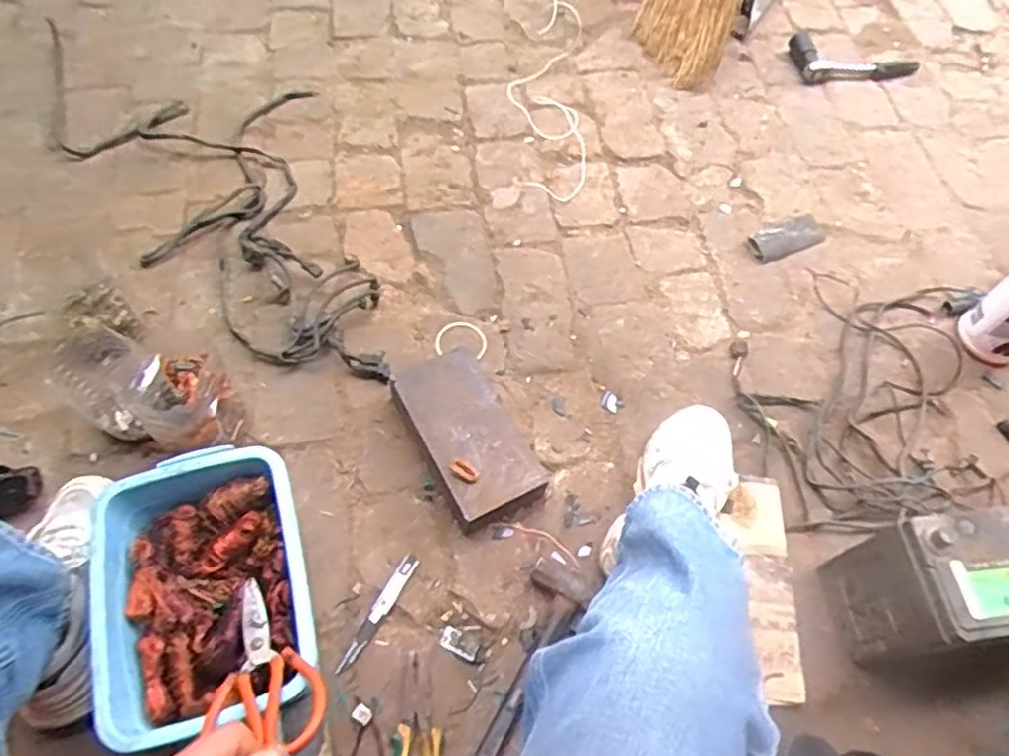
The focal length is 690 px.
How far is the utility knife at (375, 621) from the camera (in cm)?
83.2
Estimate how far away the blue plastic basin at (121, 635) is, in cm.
71.2
